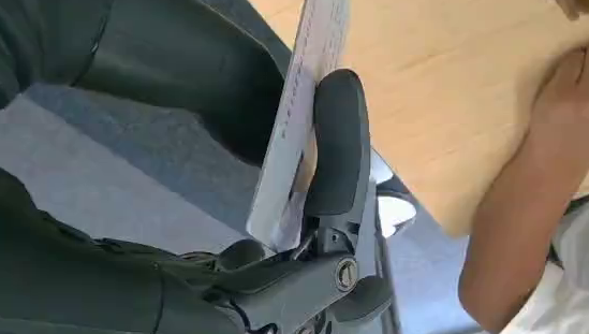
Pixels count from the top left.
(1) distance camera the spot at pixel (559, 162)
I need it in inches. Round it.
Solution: 16 in or so.
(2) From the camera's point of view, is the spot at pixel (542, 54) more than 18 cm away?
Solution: Yes.
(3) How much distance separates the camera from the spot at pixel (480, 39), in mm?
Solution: Roughly 362 mm from the viewpoint.
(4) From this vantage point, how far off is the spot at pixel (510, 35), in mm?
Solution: Roughly 361 mm from the viewpoint.
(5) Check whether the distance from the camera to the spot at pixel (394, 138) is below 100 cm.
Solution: Yes.
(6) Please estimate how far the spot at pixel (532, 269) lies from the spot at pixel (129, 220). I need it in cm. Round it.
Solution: Looks like 199 cm.
